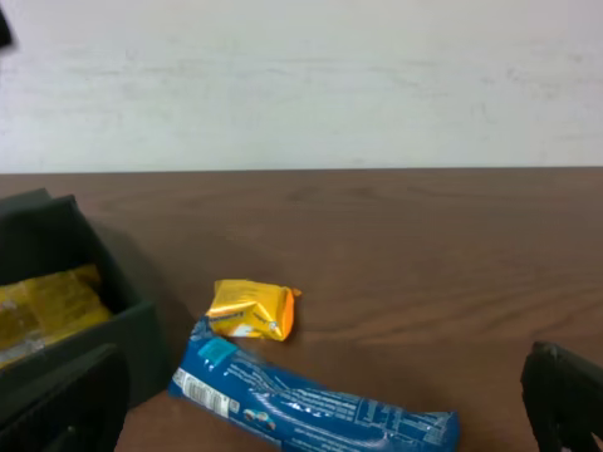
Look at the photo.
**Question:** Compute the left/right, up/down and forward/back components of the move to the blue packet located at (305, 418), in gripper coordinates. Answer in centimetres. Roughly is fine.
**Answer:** 1 left, 12 down, 9 forward

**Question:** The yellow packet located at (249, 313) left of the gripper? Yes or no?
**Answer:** Yes

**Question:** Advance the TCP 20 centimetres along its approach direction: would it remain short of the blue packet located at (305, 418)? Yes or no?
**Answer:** No

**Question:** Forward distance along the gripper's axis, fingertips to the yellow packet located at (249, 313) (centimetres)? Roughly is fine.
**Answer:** 18

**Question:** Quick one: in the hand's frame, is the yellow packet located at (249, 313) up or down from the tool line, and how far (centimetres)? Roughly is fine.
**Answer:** 12 down

